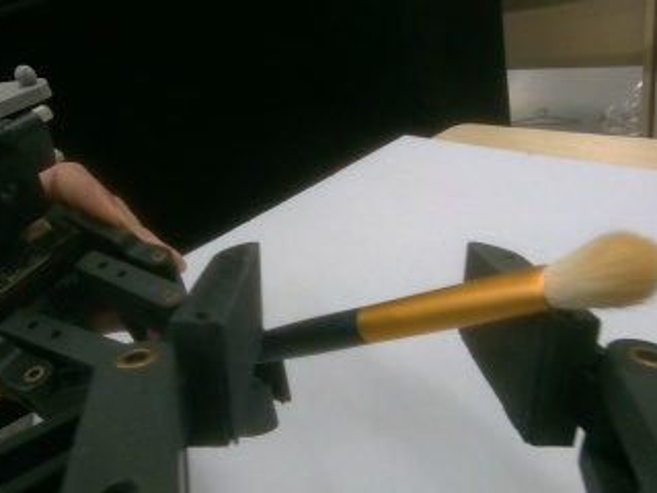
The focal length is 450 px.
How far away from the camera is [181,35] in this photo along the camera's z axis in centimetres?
79.4

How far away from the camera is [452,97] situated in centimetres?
126.2

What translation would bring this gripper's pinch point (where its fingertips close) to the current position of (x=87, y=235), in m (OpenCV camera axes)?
(-0.101, -0.013, 0.058)

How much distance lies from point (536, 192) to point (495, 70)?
106.0 centimetres

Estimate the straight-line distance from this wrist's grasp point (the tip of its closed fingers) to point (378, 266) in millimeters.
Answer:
255

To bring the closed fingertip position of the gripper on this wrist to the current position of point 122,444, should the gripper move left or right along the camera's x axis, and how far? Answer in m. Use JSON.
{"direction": "left", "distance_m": 0.029}

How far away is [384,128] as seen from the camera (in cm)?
115.2

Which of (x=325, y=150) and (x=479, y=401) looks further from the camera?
(x=325, y=150)

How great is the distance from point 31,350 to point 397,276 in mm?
257

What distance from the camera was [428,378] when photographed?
0.255 metres

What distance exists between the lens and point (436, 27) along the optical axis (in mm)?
1160

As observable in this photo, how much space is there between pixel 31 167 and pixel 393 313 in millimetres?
147

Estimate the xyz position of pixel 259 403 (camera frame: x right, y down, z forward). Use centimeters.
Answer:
(-2.0, 4.5, 12.6)

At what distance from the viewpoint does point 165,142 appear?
0.829m

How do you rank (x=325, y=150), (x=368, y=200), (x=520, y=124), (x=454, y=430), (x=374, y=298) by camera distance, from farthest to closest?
(x=520, y=124)
(x=325, y=150)
(x=368, y=200)
(x=374, y=298)
(x=454, y=430)

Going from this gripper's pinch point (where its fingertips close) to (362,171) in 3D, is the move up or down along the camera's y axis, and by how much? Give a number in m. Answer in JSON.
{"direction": "up", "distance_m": 0.099}

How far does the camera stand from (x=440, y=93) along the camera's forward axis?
123.4cm

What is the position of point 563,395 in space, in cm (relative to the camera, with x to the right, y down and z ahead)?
(3.9, 2.5, 7.4)

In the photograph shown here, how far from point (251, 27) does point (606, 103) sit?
1835 mm

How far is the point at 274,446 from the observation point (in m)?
0.248

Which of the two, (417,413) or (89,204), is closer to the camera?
(89,204)

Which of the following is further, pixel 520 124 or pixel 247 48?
pixel 520 124

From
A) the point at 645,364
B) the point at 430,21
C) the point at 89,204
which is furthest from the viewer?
the point at 430,21

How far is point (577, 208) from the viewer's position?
1.140 ft

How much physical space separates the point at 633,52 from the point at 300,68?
1213mm

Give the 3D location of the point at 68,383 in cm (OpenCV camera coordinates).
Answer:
(-7.7, 4.1, 13.0)

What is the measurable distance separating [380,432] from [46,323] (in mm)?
169
